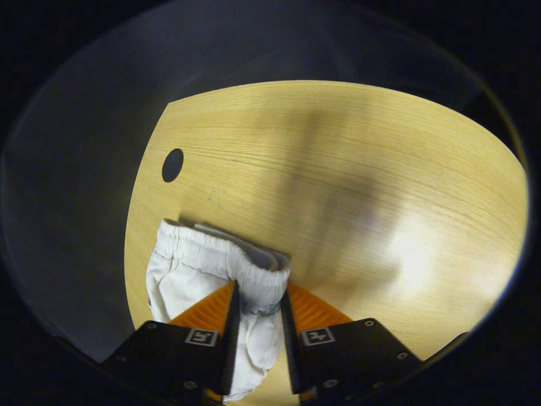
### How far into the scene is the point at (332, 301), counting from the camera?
Maybe 119 mm.

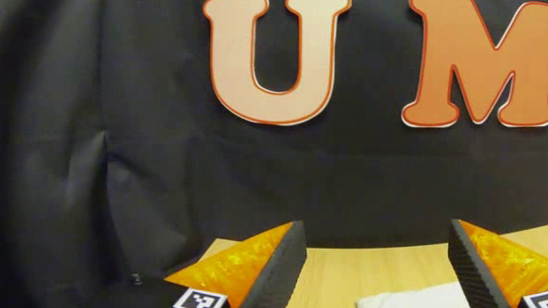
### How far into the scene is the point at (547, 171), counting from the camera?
Maybe 414 mm.

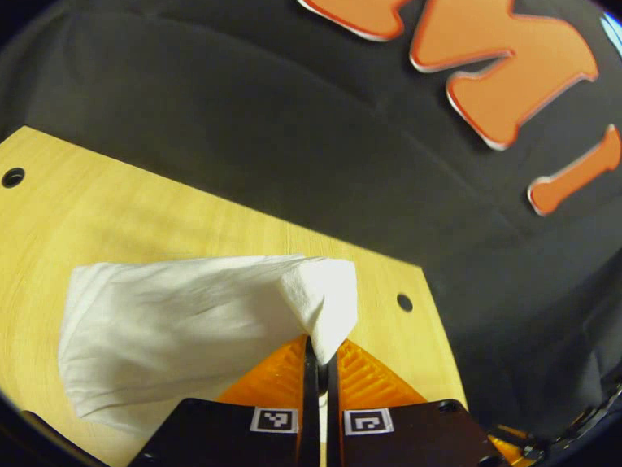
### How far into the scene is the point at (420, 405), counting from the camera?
Maybe 64 mm.

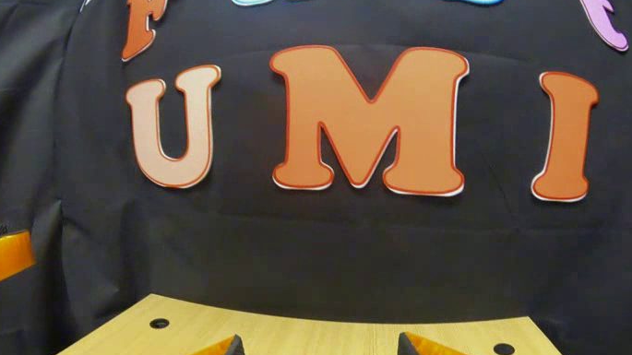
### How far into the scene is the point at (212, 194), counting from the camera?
Maybe 591 mm.

